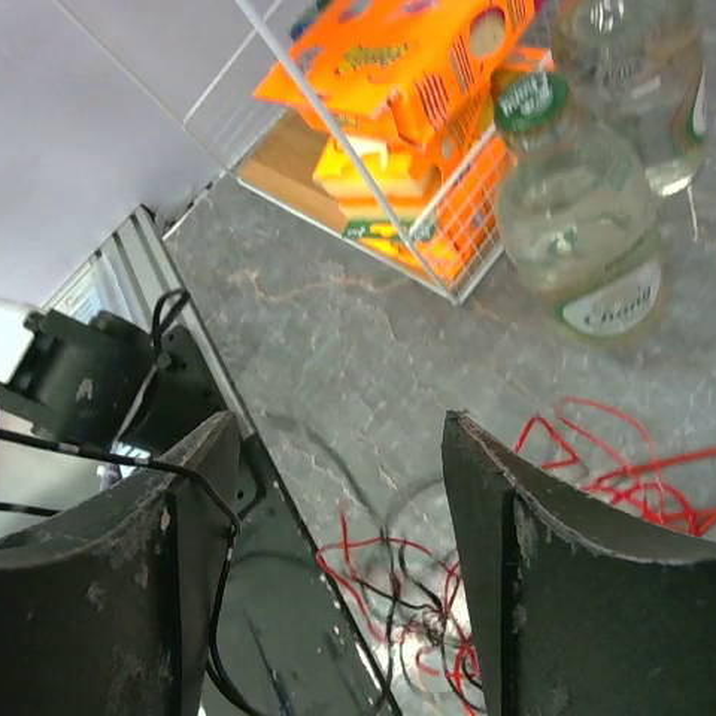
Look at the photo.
Prompt: In a left-to-right mirrored copy of this picture, which half holds the bottle @ <630, 55>: left or right?
Response: Left.

Prompt: Which way should a virtual pan shift the view, right or left, so that the bottle @ <630, 55> drifts toward the centre?
Response: Right.

